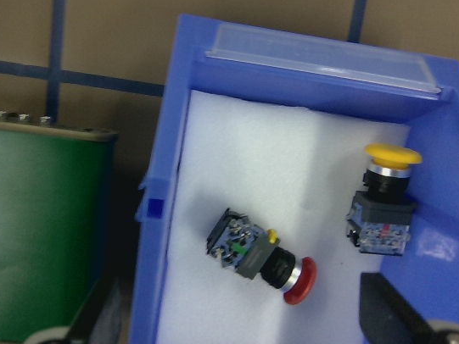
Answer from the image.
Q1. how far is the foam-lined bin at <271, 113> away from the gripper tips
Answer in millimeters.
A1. Distance is 161mm.

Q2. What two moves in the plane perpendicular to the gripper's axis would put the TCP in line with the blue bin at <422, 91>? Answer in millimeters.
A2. You'd move 131mm right and 78mm up.

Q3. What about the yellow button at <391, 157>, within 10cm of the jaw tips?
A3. no

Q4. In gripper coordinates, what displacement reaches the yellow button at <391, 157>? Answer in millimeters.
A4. Go 117mm right, 33mm up and 122mm forward.

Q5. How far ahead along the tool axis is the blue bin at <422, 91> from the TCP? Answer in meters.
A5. Close to 0.113m.

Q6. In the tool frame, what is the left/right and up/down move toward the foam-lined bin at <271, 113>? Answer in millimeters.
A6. The gripper should go 35mm right and 63mm up.

